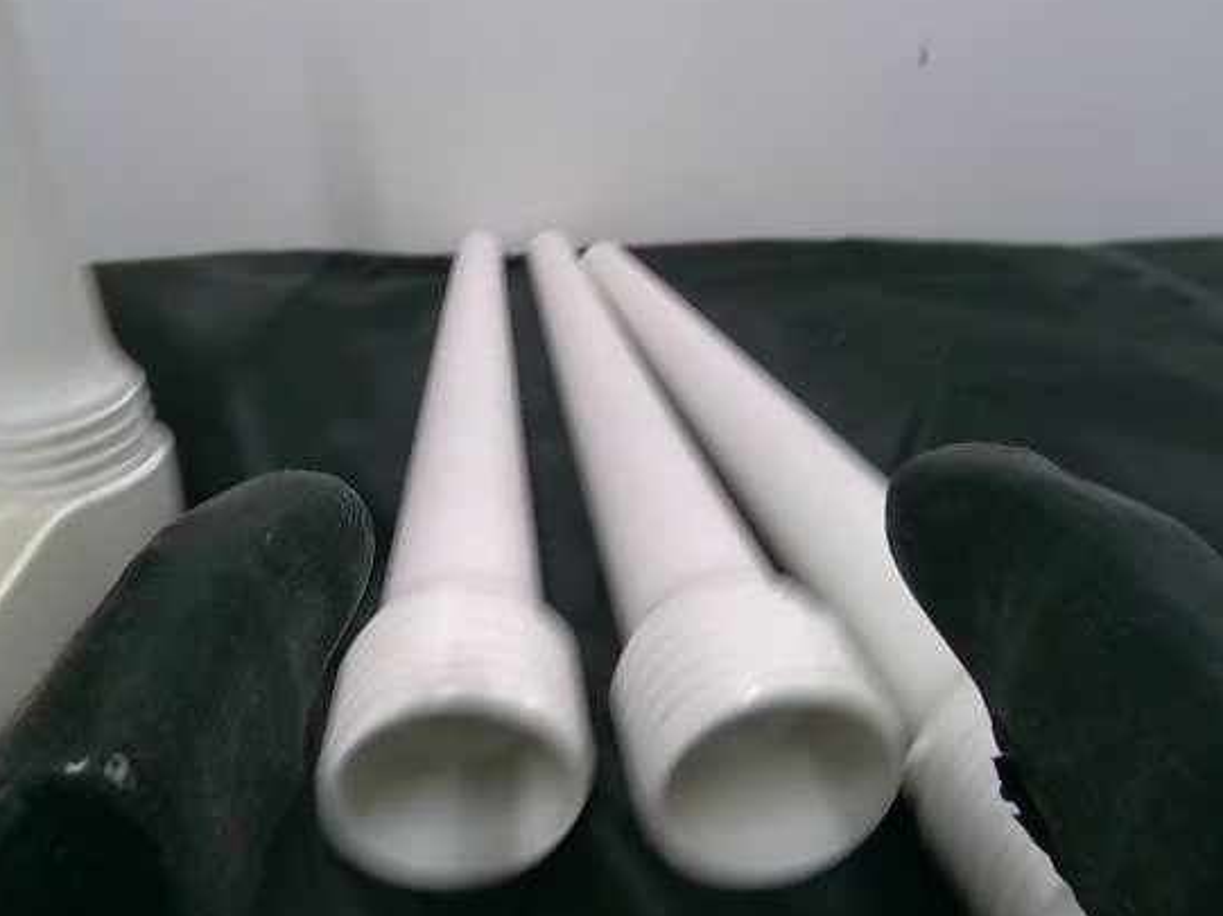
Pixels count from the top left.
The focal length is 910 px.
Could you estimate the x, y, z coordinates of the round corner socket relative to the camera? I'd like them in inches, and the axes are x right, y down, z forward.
(-0.8, 3.0, 7.7)
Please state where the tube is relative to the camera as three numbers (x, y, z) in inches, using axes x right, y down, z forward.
(1.6, 3.1, 7.6)
